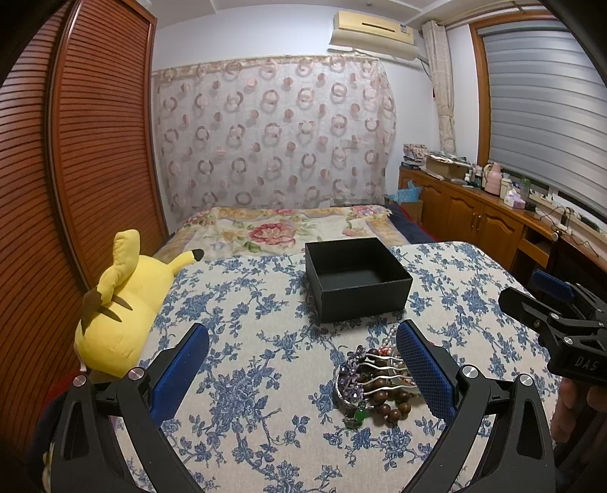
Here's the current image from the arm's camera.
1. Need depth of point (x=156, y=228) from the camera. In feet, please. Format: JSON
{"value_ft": 3.7}
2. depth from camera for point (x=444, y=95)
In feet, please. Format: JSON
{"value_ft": 4.9}
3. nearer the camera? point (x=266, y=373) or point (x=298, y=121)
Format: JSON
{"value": "point (x=266, y=373)"}
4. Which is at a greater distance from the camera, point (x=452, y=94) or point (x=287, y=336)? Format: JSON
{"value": "point (x=452, y=94)"}
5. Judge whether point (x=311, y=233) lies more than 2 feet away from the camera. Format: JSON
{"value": true}
